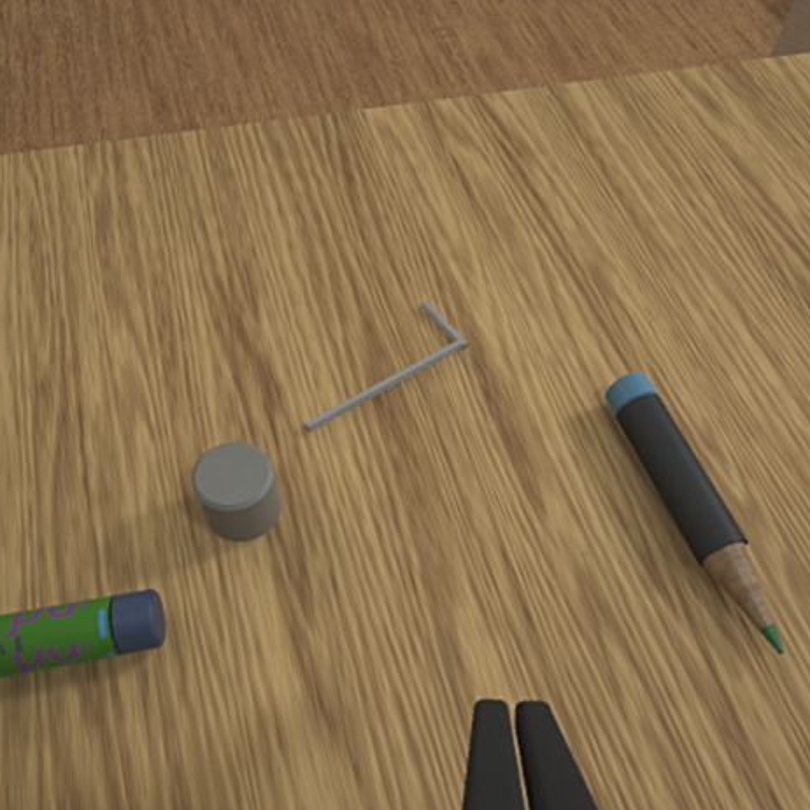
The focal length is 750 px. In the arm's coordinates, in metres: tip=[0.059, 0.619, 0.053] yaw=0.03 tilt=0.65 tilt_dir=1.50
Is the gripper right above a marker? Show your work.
Marker: at (689, 497)
Spot straight below the gripper: (453, 803)
Offset right in the image ≈ 0.074 m
Offset up in the image ≈ 0.094 m
Image right, in the arm's axes = (cos(yaw), sin(yaw)) = (cos(0.03), sin(0.03)) = (1.000, 0.030)
Image up, in the arm's axes = (-sin(yaw), cos(yaw)) = (-0.030, 1.000)
Move = offset right × image right + offset up × image up = 0.074 × (1.000, 0.030) + 0.094 × (-0.030, 1.000) = (0.071, 0.096) m
Target = tip + move = (0.059, 0.619) + (0.071, 0.096) = (0.130, 0.715) m
Length of the move = √(0.071² + 0.096²) = 0.119 m
Lined up (within 0.02 m)? 0.119 ≥ 0.02, so no
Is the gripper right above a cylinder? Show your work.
Cylinder: at (237, 491)
Spot straight below the gripper: (453, 803)
Offset right in the image ≈ -0.069 m
Offset up in the image ≈ 0.080 m
Image right, in the arm's axes = (cos(yaw), sin(yaw)) = (cos(0.03), sin(0.03)) = (1.000, 0.030)
Image up, in the arm's axes = (-sin(yaw), cos(yaw)) = (-0.030, 1.000)
Move = offset right × image right + offset up × image up = -0.069 × (1.000, 0.030) + 0.080 × (-0.030, 1.000) = (-0.071, 0.078) m
Target = tip + move = (0.059, 0.619) + (-0.071, 0.078) = (-0.012, 0.697) m
Length of the move = √((-0.071)² + 0.078²) = 0.105 m
Lined up (within 0.02 m)? 0.105 ≥ 0.02, so no
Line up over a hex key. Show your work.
Hex key: at (398, 376)
Spot straight below the gripper: (453, 803)
Offset right in the image ≈ -0.025 m
Offset up in the image ≈ 0.145 m
Image right, in the arm's axes = (cos(yaw), sin(yaw)) = (cos(0.03), sin(0.03)) = (1.000, 0.030)
Image up, in the arm's axes = (-sin(yaw), cos(yaw)) = (-0.030, 1.000)
Move = offset right × image right + offset up × image up = -0.025 × (1.000, 0.030) + 0.145 × (-0.030, 1.000) = (-0.029, 0.144) m
Target = tip + move = (0.059, 0.619) + (-0.029, 0.144) = (0.030, 0.763) m
Length of the move = √((-0.029)² + 0.144²) = 0.147 m
Lined up before moving (within 0.02 m)? 0.147 ≥ 0.02, so no
